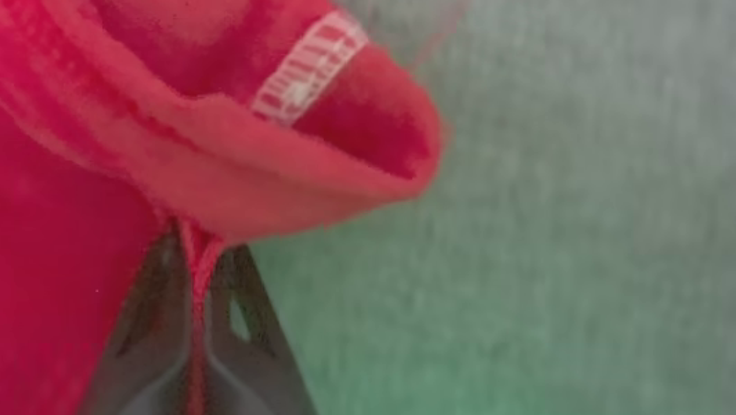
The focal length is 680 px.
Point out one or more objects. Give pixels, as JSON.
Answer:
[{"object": "small white label", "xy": [313, 67]}]

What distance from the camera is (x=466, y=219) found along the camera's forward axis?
13.8 cm

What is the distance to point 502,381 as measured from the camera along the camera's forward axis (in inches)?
5.55

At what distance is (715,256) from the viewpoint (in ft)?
0.498

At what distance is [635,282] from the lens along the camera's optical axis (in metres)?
0.147

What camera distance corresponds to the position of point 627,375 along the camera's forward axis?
14.7 cm

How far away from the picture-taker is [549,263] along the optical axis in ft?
0.468

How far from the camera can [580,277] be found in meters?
0.144

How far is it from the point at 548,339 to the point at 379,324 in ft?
0.105

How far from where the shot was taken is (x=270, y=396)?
0.240 ft

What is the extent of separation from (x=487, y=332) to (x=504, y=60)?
52 mm

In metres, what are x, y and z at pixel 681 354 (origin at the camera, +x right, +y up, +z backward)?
(0.057, -0.027, -0.150)

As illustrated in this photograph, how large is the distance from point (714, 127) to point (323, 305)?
8.4cm

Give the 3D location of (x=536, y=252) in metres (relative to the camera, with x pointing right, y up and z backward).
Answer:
(0.030, -0.008, -0.142)
